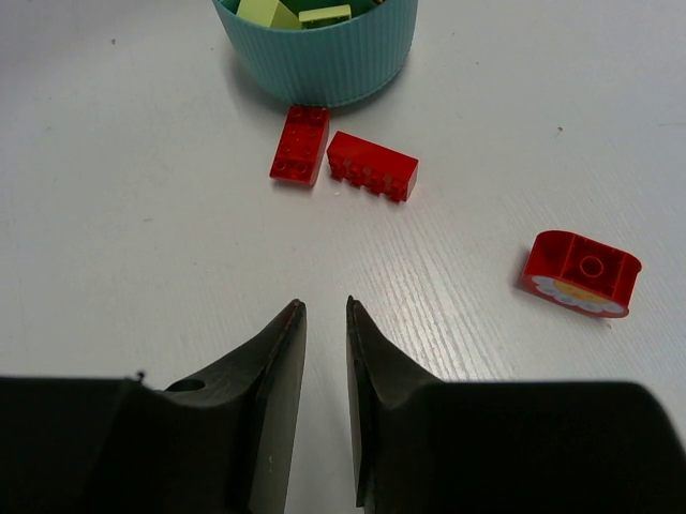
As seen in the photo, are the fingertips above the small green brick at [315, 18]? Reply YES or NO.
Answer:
NO.
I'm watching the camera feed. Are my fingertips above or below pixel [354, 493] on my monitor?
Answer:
In the picture, the fingertips are above pixel [354, 493].
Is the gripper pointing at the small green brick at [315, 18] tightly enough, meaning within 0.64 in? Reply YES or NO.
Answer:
NO
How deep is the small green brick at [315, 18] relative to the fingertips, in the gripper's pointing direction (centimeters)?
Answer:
The small green brick at [315, 18]: 19.4 cm.
